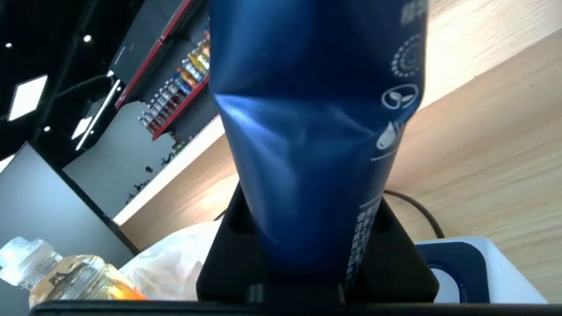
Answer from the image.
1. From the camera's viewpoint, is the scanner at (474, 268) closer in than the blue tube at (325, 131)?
No
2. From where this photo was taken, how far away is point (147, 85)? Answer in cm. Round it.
Around 240 cm.
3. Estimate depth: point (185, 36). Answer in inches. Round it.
Estimated at 84 in.
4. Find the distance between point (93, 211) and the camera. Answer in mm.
Point (93, 211) sits about 519 mm away.
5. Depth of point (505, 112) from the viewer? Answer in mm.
It's about 275 mm away.
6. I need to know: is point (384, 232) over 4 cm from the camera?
Yes
